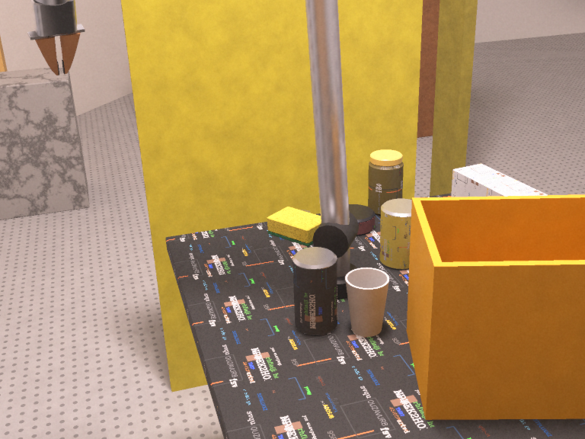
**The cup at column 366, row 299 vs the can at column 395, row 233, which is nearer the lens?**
The cup.

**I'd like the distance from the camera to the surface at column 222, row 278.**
1.232 m.

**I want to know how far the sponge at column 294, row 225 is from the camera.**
1.337 m.

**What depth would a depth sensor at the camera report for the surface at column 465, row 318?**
0.820 m.

